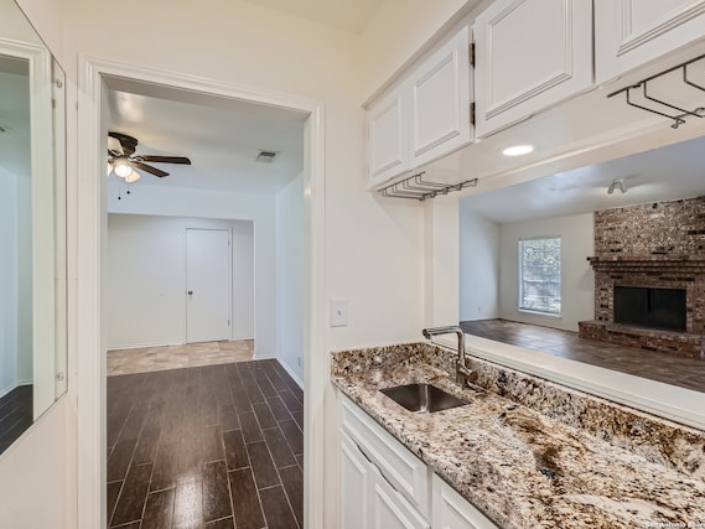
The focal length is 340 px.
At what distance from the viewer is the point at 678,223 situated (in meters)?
5.48

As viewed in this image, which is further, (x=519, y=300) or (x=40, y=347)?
(x=519, y=300)

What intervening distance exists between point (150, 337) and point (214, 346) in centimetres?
108

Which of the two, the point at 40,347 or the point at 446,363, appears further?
the point at 446,363

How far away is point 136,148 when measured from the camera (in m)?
3.40

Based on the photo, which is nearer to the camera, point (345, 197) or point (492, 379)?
point (492, 379)

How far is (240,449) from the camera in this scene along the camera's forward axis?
2.69 m

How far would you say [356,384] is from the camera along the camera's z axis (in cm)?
154

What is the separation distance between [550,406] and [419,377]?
605 mm

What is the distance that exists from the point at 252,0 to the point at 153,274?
5.46 m

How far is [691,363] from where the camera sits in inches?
184

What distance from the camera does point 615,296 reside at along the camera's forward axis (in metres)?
6.43

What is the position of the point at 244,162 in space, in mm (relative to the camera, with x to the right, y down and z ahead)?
(-1219, -1151, 3843)

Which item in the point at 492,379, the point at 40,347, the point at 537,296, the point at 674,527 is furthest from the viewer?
the point at 537,296

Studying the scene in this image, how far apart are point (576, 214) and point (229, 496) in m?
7.72

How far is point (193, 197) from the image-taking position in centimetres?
512

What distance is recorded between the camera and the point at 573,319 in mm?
7051

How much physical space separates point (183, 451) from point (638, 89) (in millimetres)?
3286

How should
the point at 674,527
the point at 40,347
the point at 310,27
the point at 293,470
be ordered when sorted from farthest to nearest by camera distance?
1. the point at 293,470
2. the point at 310,27
3. the point at 40,347
4. the point at 674,527

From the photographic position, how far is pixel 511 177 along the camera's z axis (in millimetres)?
1417

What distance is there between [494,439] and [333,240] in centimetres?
107

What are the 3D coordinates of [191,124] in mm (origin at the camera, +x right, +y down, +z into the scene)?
(-1321, -1150, 2792)

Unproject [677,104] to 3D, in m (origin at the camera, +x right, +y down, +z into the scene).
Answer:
(0.78, -0.38, 0.80)
